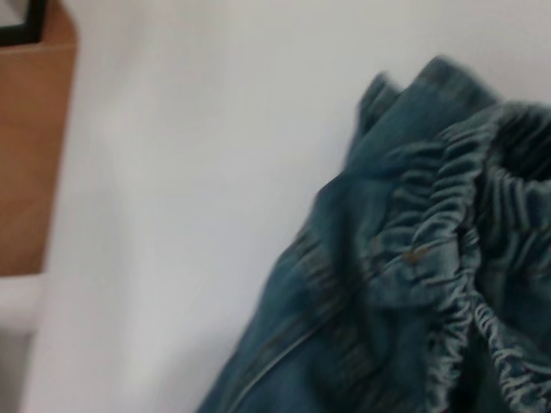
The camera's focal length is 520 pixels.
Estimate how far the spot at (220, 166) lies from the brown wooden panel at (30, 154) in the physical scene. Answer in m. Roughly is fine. I'd say 0.93 m.
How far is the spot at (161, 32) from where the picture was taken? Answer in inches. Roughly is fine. Around 13 in.
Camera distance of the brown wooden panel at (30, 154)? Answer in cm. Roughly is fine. Somewhere near 108 cm.
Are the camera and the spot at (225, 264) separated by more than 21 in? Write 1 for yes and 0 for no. 0
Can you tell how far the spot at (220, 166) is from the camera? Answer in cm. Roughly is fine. 29 cm or so.
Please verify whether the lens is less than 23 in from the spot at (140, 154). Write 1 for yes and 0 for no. 1
